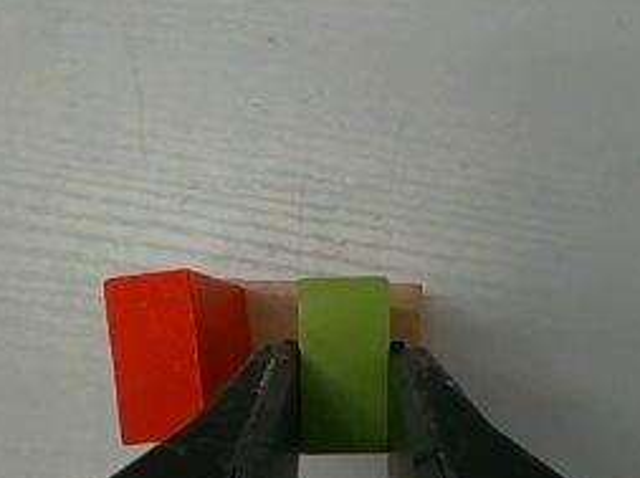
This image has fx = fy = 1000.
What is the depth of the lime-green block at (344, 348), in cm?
14.5
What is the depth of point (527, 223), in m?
0.215
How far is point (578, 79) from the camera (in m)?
0.218
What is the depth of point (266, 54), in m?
0.222
